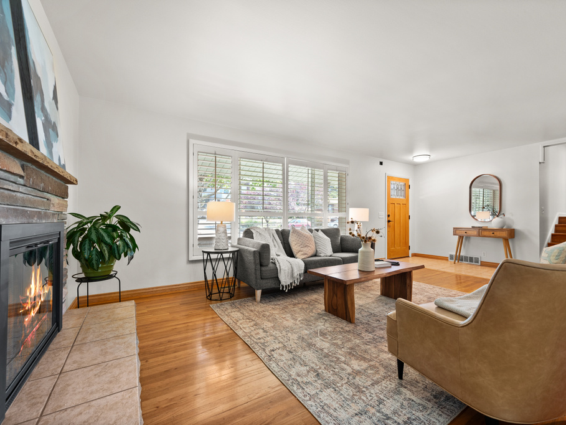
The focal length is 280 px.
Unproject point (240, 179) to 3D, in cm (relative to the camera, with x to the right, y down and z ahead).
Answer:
(-68, -53, 451)

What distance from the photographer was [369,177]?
6.39 meters

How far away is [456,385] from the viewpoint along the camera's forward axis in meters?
1.31

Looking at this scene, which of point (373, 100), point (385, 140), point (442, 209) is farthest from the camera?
point (442, 209)

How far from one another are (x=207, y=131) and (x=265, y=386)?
3570 millimetres

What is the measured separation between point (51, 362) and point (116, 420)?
69 centimetres

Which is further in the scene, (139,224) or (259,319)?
(139,224)

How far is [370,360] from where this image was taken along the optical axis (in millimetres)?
1995

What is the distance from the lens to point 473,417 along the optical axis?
1.43 meters

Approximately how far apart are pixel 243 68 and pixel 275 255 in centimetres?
224

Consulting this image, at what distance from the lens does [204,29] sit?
7.04 feet

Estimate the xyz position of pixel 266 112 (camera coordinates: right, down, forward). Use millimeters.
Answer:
(-220, -1344, 3793)

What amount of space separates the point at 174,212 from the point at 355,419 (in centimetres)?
335

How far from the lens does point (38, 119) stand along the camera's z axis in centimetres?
172

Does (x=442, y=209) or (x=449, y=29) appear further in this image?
(x=442, y=209)

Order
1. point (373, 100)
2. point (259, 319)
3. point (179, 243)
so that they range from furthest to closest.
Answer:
point (179, 243) > point (373, 100) > point (259, 319)

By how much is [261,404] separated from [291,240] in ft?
9.15

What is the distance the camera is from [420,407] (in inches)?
58.7

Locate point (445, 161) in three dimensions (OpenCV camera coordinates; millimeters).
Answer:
(3946, -1244, 6663)

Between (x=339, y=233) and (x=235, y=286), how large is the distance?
2143 mm

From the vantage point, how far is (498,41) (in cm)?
218

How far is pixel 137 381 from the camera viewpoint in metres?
1.37

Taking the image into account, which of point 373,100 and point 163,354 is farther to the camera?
point 373,100
